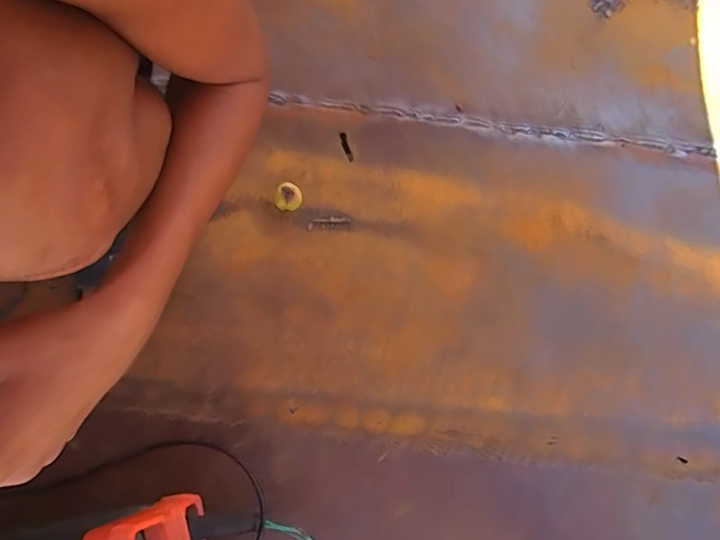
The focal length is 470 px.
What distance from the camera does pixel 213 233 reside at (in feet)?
1.947

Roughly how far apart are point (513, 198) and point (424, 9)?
0.320 m

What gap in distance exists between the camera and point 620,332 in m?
0.570

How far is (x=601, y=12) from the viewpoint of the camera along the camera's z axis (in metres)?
0.719

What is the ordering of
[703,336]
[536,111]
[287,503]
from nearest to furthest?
[287,503] → [703,336] → [536,111]

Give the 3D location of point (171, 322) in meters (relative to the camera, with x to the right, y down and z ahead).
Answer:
(-0.224, 0.062, 0.555)

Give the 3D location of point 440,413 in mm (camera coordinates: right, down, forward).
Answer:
(91, 162, 534)

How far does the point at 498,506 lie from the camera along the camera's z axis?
516mm

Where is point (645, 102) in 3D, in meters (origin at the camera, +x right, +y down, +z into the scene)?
(0.394, -0.231, 0.667)

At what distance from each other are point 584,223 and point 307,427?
0.426 m

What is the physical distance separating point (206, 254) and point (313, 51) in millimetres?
329

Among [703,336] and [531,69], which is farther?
[531,69]

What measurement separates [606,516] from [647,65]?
1.986 ft

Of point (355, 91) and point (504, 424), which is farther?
point (355, 91)

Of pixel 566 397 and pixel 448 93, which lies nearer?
pixel 566 397

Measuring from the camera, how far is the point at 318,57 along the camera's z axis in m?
0.673

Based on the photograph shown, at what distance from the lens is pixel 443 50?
0.690 metres

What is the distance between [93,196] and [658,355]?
23.77 inches

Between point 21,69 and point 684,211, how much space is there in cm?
70.0

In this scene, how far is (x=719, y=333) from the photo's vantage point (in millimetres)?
577

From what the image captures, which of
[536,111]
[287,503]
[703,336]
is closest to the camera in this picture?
[287,503]

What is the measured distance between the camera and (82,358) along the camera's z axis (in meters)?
0.240

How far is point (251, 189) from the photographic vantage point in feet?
2.020
